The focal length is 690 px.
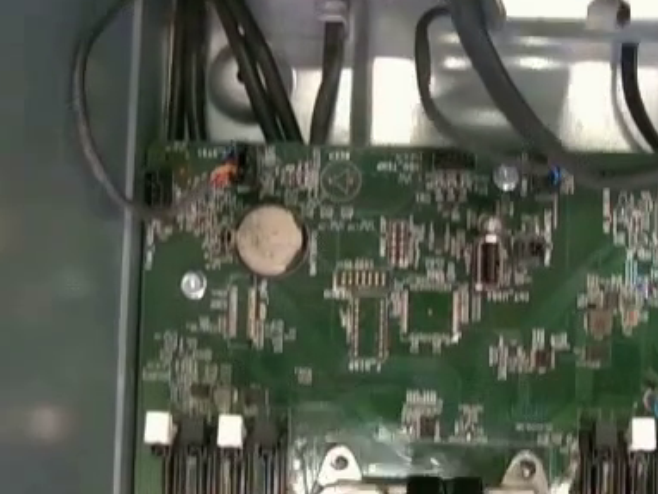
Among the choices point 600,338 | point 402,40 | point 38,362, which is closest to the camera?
point 38,362

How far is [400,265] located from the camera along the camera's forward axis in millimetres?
206

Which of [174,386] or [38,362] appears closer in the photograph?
[38,362]

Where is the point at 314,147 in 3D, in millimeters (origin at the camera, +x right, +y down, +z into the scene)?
(-4, -31, 212)

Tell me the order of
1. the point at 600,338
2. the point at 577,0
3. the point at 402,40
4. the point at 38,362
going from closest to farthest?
the point at 577,0, the point at 38,362, the point at 600,338, the point at 402,40

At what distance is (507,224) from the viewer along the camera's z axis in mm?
203

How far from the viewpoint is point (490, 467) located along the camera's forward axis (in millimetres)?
200

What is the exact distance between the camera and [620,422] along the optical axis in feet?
0.602

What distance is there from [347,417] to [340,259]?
0.048 metres

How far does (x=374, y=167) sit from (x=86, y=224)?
8.2cm

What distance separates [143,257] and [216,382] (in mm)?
44

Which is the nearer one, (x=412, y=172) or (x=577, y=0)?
(x=577, y=0)

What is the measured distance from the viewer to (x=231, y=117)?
23.0cm

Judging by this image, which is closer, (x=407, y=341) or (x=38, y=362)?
(x=38, y=362)

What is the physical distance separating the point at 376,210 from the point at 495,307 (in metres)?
0.046

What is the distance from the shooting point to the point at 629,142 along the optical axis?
0.694ft

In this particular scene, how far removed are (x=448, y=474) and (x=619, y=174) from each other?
0.102 meters

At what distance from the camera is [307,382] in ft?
0.684

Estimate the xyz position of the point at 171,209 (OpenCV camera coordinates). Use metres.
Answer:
(-0.044, -0.011, 0.201)

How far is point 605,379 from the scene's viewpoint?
0.647 feet

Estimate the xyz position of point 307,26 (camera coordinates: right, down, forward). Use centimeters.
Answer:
(-0.7, -7.4, 23.0)

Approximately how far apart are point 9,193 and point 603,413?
0.163 m

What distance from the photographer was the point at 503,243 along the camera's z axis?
201 mm
